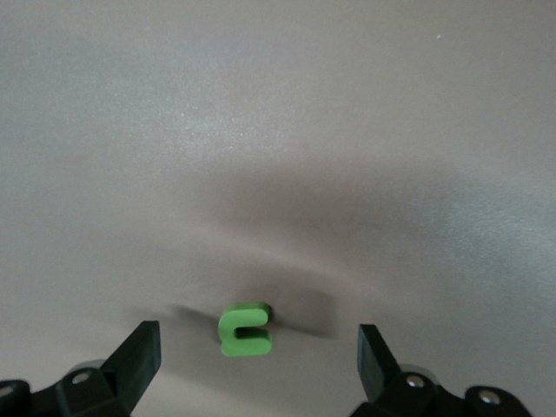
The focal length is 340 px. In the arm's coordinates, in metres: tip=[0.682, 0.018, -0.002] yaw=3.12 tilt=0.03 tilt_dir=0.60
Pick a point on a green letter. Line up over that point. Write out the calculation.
Green letter: pixel (245, 328)
Going straight down, the gripper lands at: (259, 339)
Error right in the picture ≈ -0.007 m
Error up in the picture ≈ 0.005 m
Picture right, in the arm's axes = (cos(yaw), sin(yaw)) = (cos(3.12), sin(3.12)) = (-1.000, 0.022)
Picture up, in the arm's axes = (-sin(yaw), cos(yaw)) = (-0.022, -1.000)
Move = error right × picture right + error up × picture up = -0.007 × (-1.000, 0.022) + 0.005 × (-0.022, -1.000) = (0.007, -0.005) m
New position = tip + move = (0.682, 0.018) + (0.007, -0.005) = (0.689, 0.013) m
Length of the move = √(0.007² + (-0.005)²) = 0.009 m
Lined up to begin with (within 0.02 m)? 0.009 < 0.02, so yes
